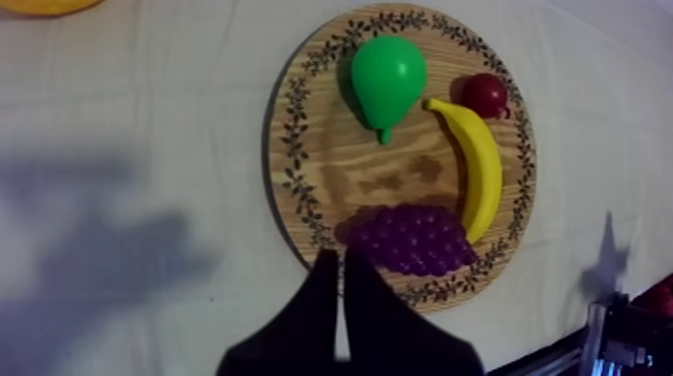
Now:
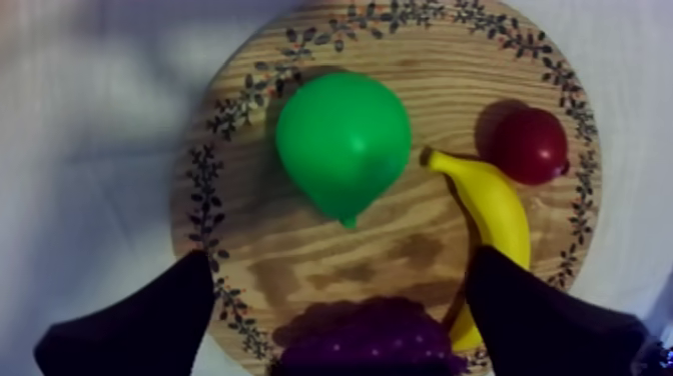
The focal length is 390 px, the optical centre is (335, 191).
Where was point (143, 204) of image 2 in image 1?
[244, 118]
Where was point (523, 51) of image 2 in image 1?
[471, 47]
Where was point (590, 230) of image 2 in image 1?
[533, 166]
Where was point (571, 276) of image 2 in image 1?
[529, 200]
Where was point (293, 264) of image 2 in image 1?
[349, 171]
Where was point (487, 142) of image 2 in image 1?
[457, 99]
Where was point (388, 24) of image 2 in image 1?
[399, 25]
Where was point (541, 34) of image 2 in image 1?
[479, 39]
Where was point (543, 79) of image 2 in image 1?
[484, 64]
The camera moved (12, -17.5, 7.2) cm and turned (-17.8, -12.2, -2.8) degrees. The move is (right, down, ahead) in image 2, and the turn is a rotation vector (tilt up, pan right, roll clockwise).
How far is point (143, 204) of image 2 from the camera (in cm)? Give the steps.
Match in image 1: (244, 118)
Lens distortion: too large to triangulate
Estimated depth ≈ 23.2 cm
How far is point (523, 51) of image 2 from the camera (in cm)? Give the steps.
Match in image 1: (471, 47)
Lens distortion: too large to triangulate
Estimated depth ≈ 22.9 cm
